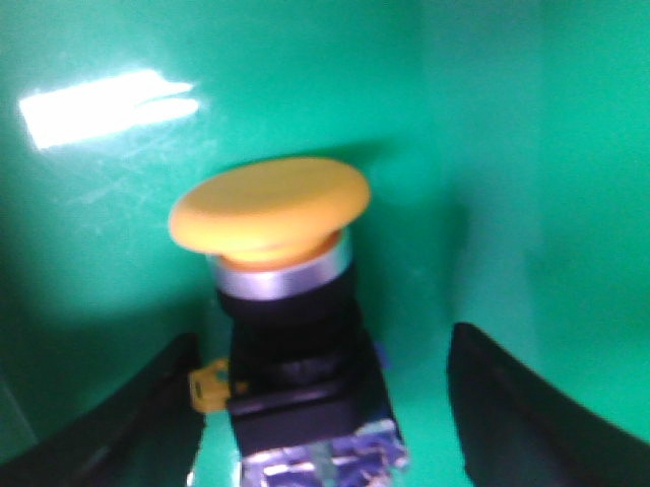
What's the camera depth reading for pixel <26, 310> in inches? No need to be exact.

roughly 5 inches

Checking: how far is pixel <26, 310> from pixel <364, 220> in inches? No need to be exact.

roughly 3 inches

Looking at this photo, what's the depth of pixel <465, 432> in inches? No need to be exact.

roughly 4 inches

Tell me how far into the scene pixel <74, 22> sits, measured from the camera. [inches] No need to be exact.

roughly 4 inches

